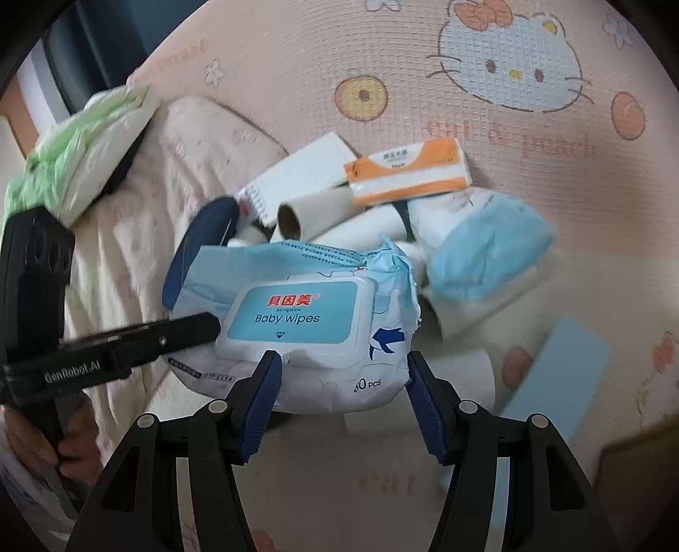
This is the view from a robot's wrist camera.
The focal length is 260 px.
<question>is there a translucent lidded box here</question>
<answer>No.</answer>
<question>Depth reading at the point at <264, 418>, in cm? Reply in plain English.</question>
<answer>It's about 7.8 cm away.</answer>
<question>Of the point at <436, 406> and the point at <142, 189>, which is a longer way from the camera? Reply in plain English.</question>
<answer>The point at <142, 189> is the farther one.</answer>
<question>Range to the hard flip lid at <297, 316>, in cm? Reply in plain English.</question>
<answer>That's 12.8 cm.</answer>
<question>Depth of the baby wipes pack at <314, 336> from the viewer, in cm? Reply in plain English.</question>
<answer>Close to 11.7 cm.</answer>
